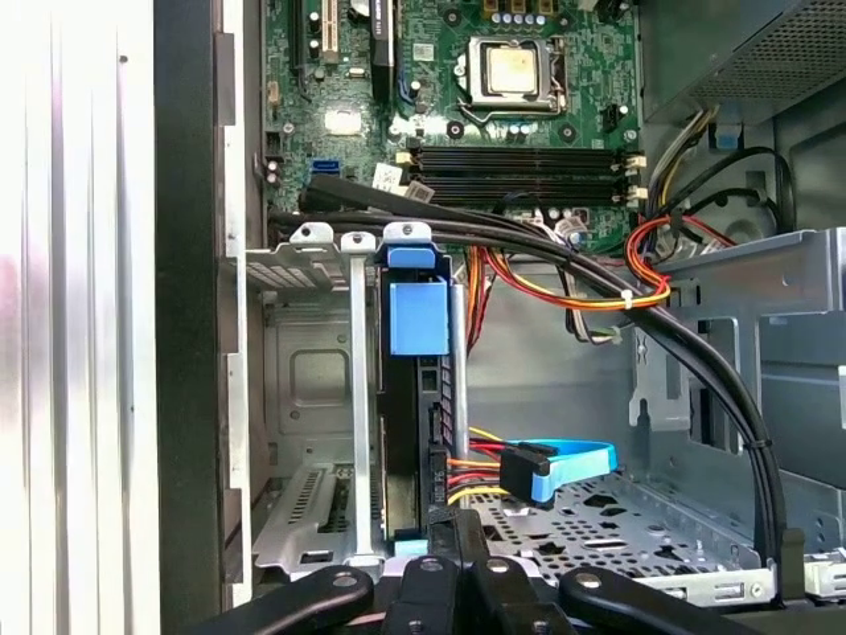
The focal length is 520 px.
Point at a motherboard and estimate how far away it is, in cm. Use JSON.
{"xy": [497, 102], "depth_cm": 33.3}
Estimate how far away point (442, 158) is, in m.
0.327
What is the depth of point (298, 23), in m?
0.322
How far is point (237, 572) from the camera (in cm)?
17.0
